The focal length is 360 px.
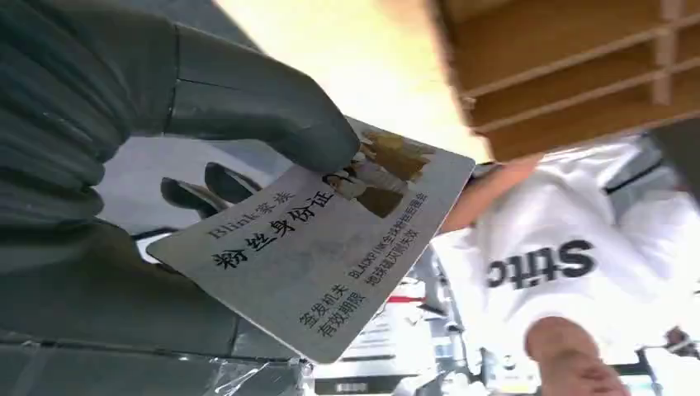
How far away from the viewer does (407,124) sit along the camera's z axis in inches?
18.10

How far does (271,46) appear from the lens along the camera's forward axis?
0.296m
